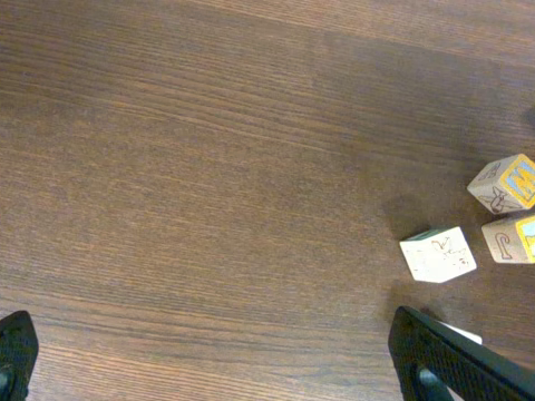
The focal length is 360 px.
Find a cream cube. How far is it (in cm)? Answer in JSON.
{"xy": [436, 251], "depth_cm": 24.3}
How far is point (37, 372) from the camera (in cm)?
24.8
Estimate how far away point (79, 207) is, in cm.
26.8
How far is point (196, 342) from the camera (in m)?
0.256
